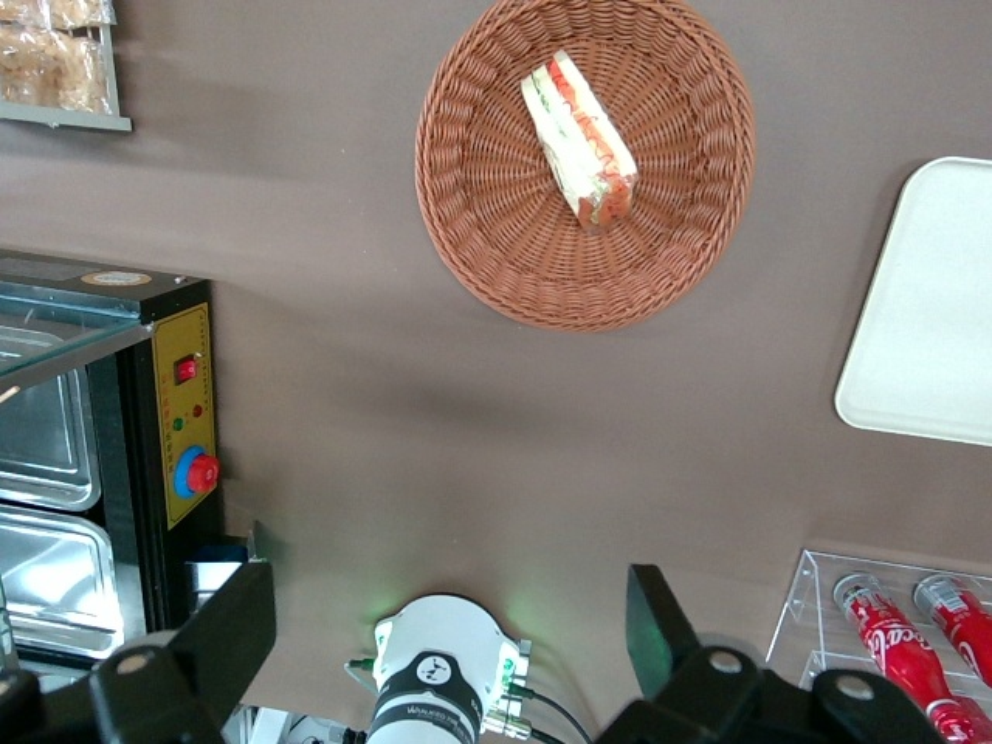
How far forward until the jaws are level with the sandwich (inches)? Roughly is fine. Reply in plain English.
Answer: The gripper's remaining advance to be level with the sandwich is 14 in.
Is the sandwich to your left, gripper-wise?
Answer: No
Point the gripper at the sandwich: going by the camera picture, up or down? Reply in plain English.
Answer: In the gripper's camera frame, the direction toward the sandwich is up.
